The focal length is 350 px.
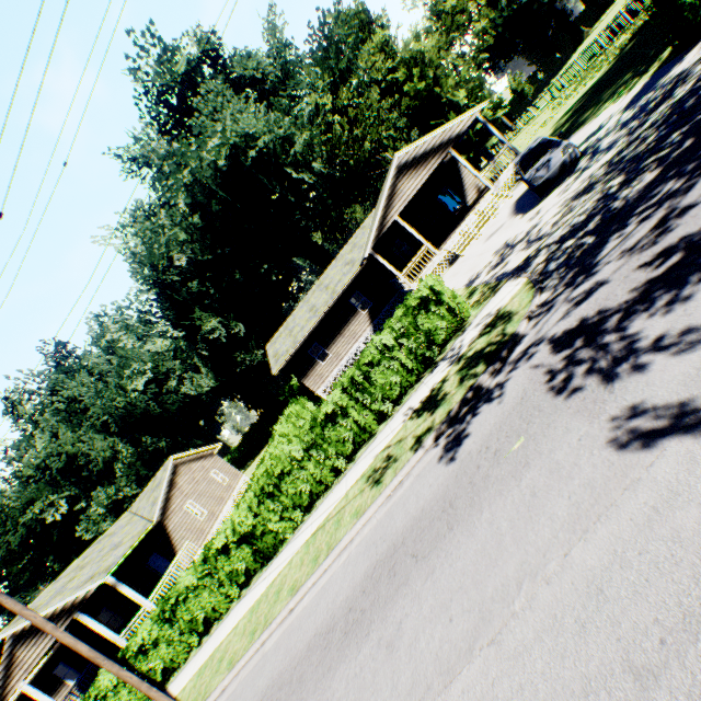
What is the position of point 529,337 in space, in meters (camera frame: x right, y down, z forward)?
(3.98, -0.28, 7.80)

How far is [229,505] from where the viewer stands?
27750 mm

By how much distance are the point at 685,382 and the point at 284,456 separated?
10.9m

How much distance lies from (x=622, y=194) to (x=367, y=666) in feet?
36.9

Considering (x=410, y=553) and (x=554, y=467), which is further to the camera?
(x=410, y=553)

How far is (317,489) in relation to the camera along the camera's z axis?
12523 millimetres

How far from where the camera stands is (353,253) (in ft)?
91.7

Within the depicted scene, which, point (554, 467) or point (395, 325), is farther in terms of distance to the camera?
point (395, 325)

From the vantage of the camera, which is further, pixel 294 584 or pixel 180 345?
pixel 180 345

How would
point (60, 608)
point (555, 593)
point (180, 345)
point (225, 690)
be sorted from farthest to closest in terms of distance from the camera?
point (180, 345) → point (60, 608) → point (225, 690) → point (555, 593)

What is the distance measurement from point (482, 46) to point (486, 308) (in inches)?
1845

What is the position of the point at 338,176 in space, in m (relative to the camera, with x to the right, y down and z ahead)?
(-1.30, -19.60, 39.56)

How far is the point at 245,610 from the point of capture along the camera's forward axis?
11031 mm

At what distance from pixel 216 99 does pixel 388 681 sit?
47.6 m

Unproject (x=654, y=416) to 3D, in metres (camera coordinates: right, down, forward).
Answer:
(3.60, 0.78, 4.15)

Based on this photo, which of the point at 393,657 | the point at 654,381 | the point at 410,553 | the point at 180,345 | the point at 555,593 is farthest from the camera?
the point at 180,345

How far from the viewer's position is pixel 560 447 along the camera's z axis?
16.5 feet

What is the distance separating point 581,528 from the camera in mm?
3994

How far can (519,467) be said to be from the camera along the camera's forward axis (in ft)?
17.8

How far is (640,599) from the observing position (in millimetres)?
3125

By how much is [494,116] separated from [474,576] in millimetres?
50511

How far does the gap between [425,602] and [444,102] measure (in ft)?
165

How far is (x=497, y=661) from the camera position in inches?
149
